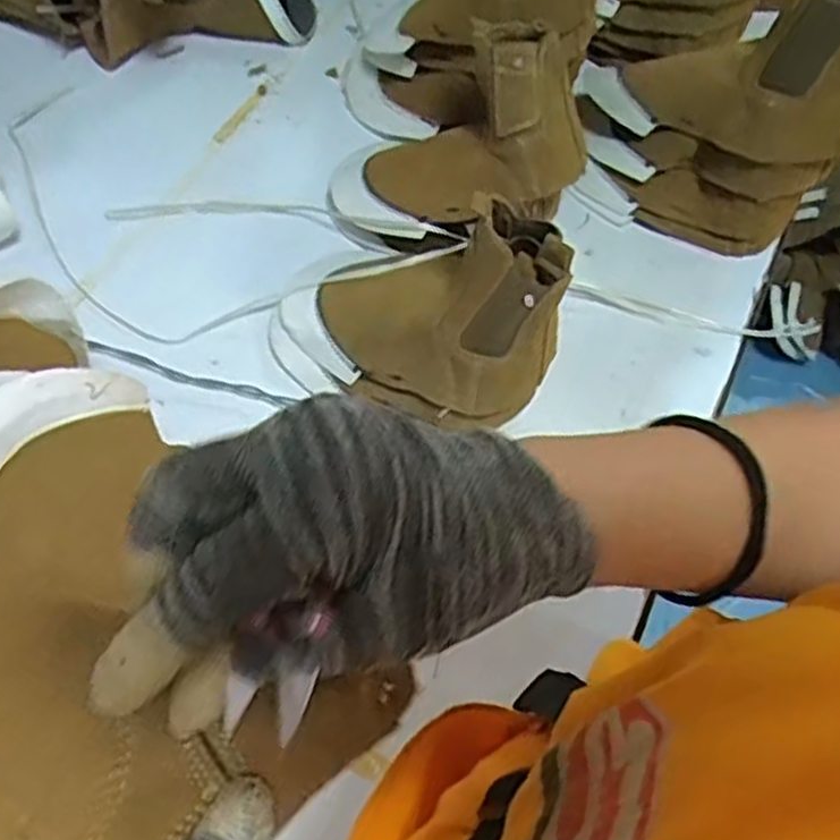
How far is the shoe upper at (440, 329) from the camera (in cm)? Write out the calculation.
Edges: (269, 323), (558, 323)
Actual size ≈ 24.2 cm
Size in pixels = 558 - 269 = 289 px
Focal length ≈ 850 px
Depth = focal length × actual size / size in pixels = 850 × 24.2 / 289 = 71.2 cm
